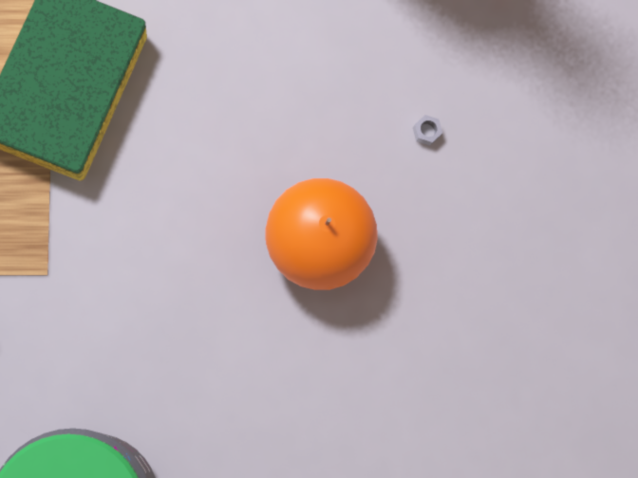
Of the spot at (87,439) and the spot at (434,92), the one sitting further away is the spot at (434,92).
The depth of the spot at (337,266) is 65.5 cm.
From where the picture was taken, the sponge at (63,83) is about 68.5 cm away.
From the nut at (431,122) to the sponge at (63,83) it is 23.1 cm.
